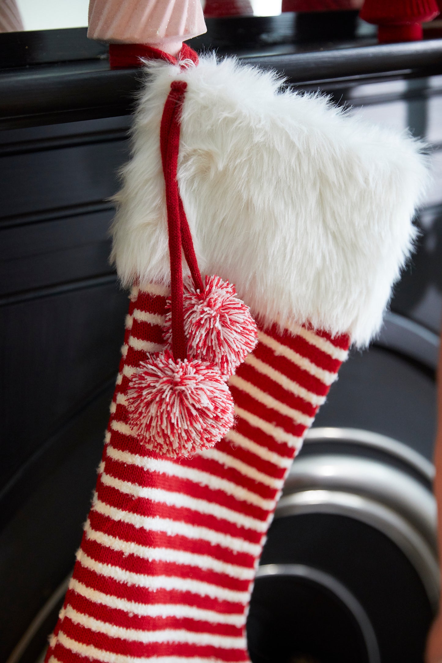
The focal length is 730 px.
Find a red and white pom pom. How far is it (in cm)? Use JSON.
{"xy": [178, 404], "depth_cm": 49.3}
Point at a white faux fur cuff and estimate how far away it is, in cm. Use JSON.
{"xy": [273, 196], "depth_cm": 52.8}
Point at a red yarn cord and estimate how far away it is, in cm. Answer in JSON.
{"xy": [176, 216], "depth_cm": 51.5}
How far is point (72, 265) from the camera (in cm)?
65.5
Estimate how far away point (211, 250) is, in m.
0.547
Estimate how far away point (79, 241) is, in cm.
65.2
